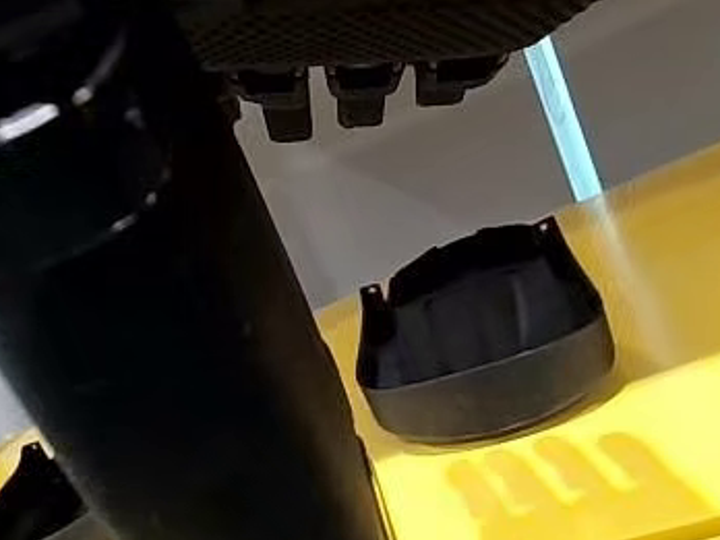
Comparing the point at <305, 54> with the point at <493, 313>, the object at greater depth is the point at <493, 313>.
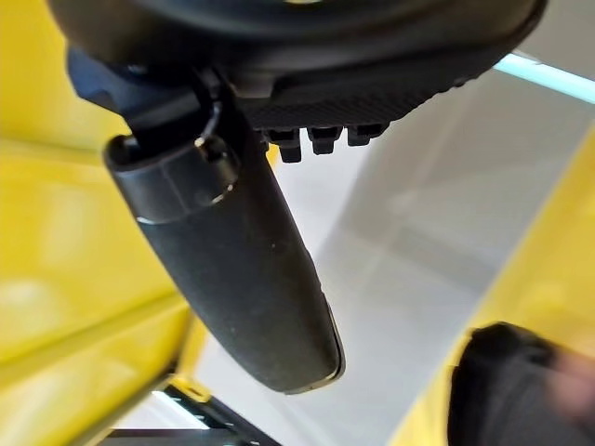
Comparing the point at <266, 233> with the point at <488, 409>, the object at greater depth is the point at <488, 409>.
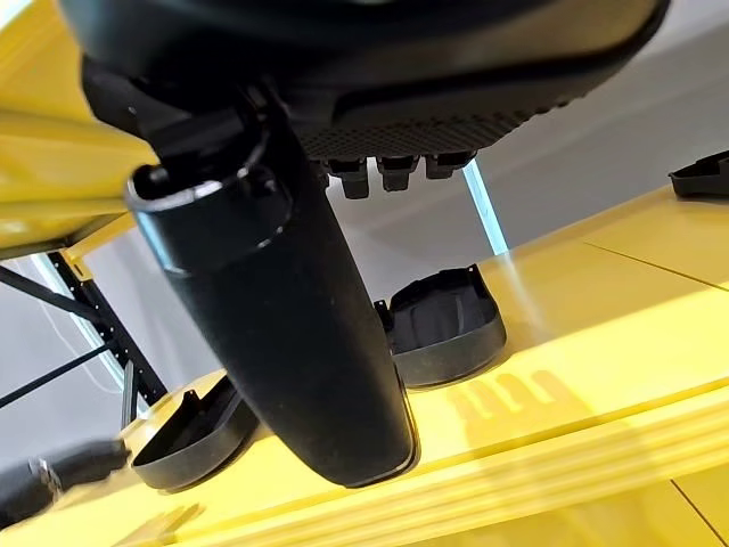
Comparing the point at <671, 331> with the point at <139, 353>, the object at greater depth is the point at <139, 353>.
